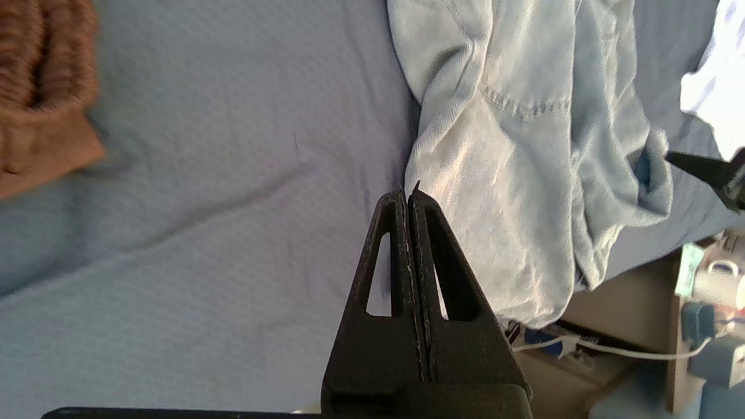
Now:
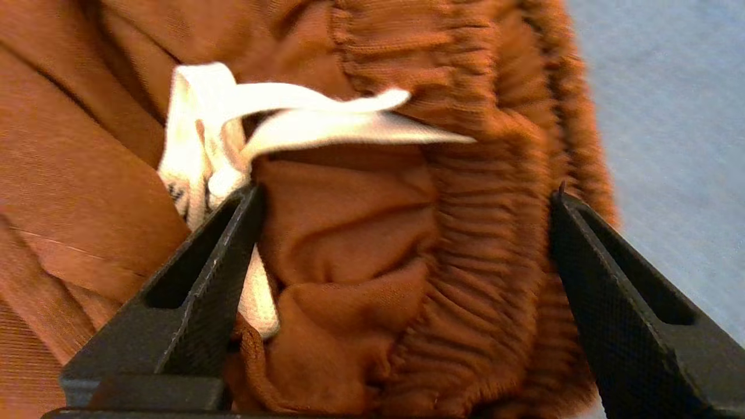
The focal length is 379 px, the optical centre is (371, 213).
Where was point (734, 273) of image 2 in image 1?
[279, 111]
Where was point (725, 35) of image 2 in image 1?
out of view
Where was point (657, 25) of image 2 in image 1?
out of view
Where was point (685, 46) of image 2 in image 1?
out of view
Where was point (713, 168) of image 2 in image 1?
[256, 35]
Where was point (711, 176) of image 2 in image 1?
[254, 41]
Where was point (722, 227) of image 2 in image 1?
[266, 78]
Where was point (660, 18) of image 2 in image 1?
out of view
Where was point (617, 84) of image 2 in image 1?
out of view
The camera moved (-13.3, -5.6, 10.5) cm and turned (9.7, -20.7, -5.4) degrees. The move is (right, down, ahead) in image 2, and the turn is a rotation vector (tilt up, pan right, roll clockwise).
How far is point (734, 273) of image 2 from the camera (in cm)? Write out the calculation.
Match in image 1: (279, 111)
Lens distortion: small
With the camera's turn undone = (279, 111) rotated by (-9.7, 20.7, 5.4) degrees = (425, 178)
Disparity in x = 425 - 734 = -309 px
Pixels from centre = 425 - 371 = 54 px
Depth = (focal length * move right - pixels from centre * move ahead) / disparity = (379 * (-13.3) - 54 * 10.5) / (-309) = (-5040.7 - 567) / (-309) = -5607.7 / (-309) = 18.1 cm
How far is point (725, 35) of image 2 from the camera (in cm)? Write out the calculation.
Match in image 1: out of view, so can't triangulate
Estimated depth: about 17.6 cm
